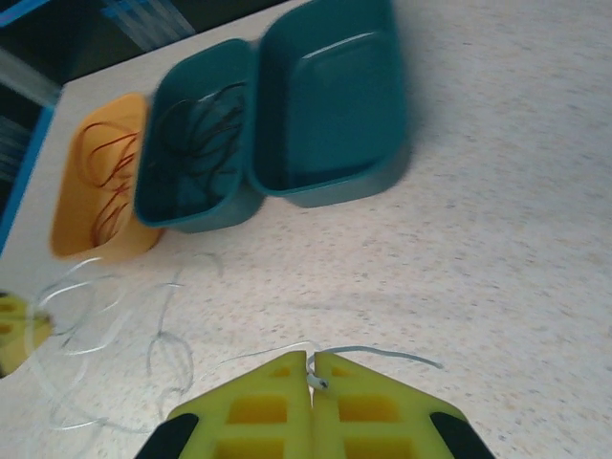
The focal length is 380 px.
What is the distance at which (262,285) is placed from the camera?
41.0cm

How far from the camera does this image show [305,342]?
14.39 inches

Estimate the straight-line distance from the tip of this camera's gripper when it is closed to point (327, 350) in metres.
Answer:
0.271

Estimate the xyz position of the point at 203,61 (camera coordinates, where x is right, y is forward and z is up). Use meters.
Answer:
(-0.141, 0.502, 0.232)

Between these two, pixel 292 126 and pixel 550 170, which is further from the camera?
pixel 292 126

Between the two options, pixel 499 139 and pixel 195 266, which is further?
pixel 195 266

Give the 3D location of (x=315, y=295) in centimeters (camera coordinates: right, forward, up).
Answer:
(0.8, 37.8, -6.2)

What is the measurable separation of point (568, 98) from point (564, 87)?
0.040ft

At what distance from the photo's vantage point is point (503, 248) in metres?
0.313

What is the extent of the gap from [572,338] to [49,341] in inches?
25.30

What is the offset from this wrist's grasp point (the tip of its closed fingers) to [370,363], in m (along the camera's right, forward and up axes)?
(0.055, 0.238, -0.081)

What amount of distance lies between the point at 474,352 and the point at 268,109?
32.8 centimetres

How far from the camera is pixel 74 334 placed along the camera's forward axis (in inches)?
20.70

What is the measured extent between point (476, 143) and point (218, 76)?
357 millimetres

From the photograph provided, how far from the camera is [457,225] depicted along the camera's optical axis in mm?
337

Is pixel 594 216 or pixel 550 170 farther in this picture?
pixel 550 170

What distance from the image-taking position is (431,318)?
321mm

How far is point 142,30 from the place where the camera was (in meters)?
0.643

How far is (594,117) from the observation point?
314 millimetres

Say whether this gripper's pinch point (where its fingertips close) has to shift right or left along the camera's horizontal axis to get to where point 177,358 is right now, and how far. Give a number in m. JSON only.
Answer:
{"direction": "left", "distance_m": 0.151}

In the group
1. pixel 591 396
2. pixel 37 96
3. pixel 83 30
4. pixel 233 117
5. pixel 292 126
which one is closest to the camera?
pixel 591 396

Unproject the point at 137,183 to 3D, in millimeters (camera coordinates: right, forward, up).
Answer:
(-209, 459, 62)

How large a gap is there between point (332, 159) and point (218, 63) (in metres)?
0.224

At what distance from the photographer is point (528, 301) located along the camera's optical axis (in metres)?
0.293

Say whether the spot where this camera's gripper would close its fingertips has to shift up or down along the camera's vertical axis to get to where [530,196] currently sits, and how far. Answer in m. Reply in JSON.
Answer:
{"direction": "up", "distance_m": 0.066}

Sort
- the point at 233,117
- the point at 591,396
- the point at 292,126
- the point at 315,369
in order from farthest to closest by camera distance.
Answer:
the point at 233,117, the point at 292,126, the point at 591,396, the point at 315,369

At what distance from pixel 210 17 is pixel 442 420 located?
686mm
